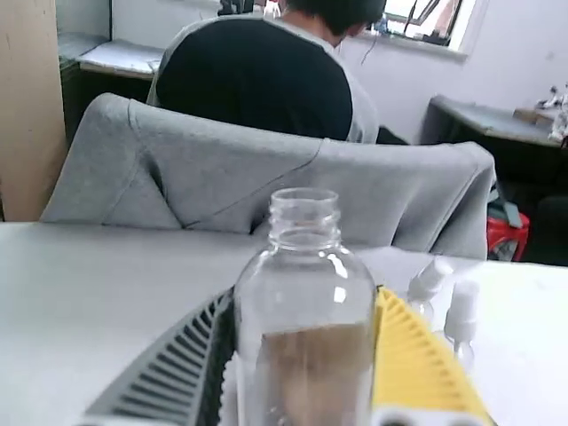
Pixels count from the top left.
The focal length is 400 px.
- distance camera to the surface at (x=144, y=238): 525 mm
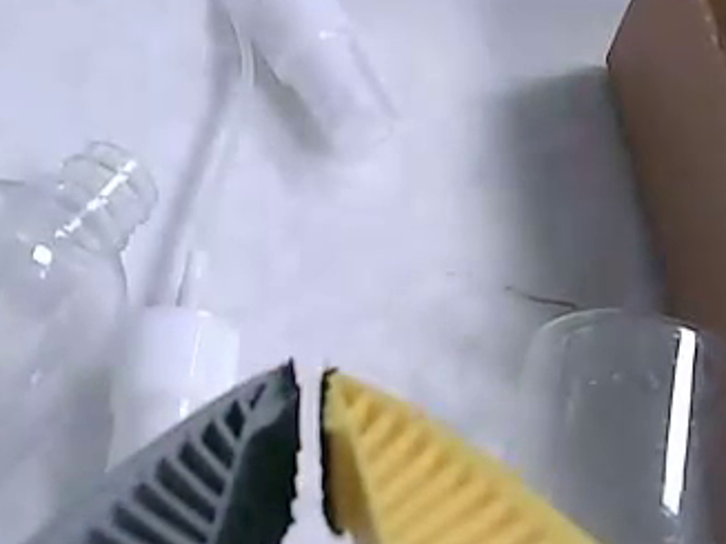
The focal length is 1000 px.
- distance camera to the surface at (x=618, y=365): 205 mm
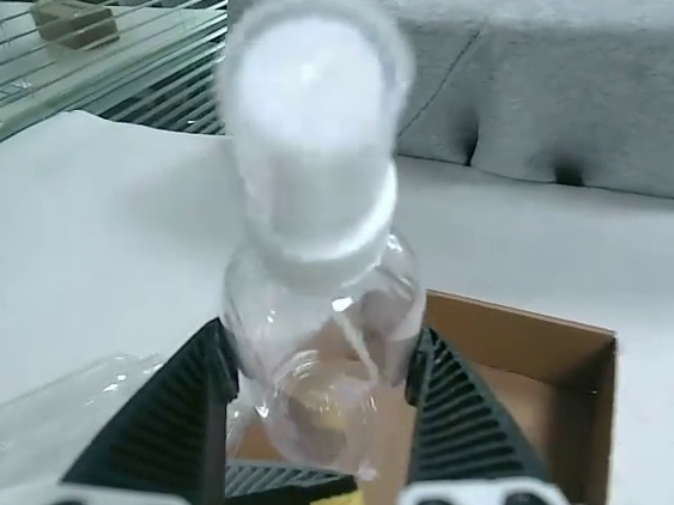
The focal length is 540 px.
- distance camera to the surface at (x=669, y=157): 413 mm
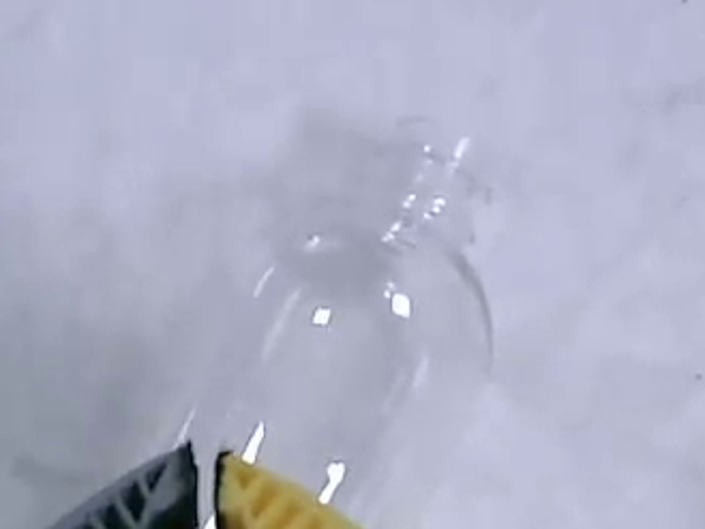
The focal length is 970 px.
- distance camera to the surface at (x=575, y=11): 188 mm
